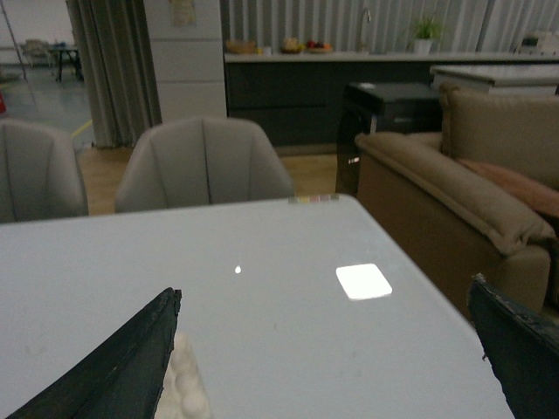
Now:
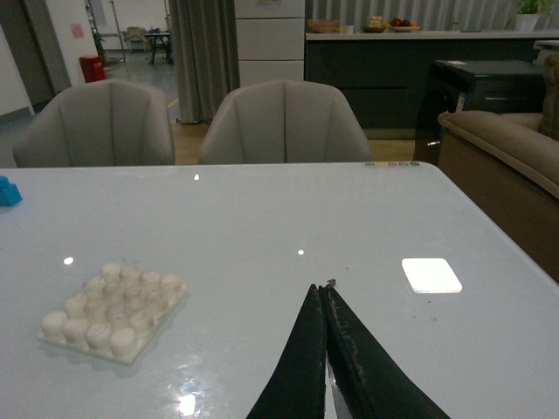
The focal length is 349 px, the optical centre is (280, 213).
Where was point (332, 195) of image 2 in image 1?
[257, 239]
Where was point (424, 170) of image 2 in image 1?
[343, 204]
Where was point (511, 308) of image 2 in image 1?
[426, 350]
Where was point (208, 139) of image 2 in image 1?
[124, 183]
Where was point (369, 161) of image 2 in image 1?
[292, 197]
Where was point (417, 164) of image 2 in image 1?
[337, 198]
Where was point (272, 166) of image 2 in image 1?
[195, 209]
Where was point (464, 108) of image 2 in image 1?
[376, 130]
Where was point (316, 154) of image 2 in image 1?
[240, 190]
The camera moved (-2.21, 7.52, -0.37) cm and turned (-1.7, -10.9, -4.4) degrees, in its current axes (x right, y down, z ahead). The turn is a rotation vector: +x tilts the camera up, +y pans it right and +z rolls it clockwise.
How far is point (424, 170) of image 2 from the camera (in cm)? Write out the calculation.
Same point in image 1: (343, 204)
Lens distortion: small
With the camera's turn undone = (343, 204) rotated by (1.7, 10.9, 4.4) degrees = (416, 201)
Shift in y = 201 - 170 = 31 px
Pixels from centre = 201 - 213 = -12 px
Depth = (focal length * move down - pixels from centre * move ahead) / shift = (349 * 7.52 - (-12) * (-0.37)) / 31 = (2624.48 - 4.44) / 31 = 2620.04 / 31 = 84.5 cm
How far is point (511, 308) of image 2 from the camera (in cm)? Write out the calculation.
Same point in image 1: (426, 350)
Lens distortion: small
With the camera's turn undone = (426, 350) rotated by (1.7, 10.9, 4.4) degrees = (497, 366)
Shift in y = 366 - 308 = 58 px
Pixels from centre = 366 - 213 = 153 px
Depth = (focal length * move down - pixels from centre * move ahead) / shift = (349 * 7.52 - 153 * (-0.37)) / 58 = (2624.48 - (-56.61)) / 58 = 2681.09 / 58 = 46.2 cm
